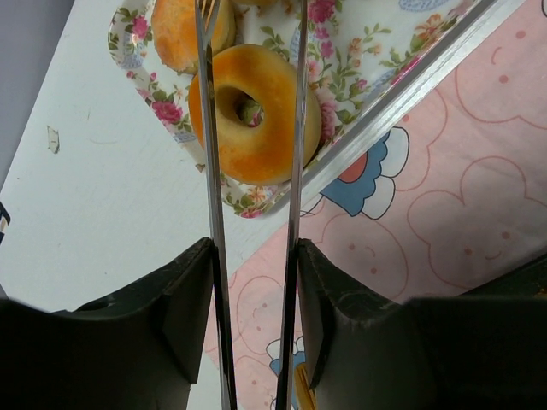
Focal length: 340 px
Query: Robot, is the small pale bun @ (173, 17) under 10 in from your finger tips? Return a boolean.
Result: True
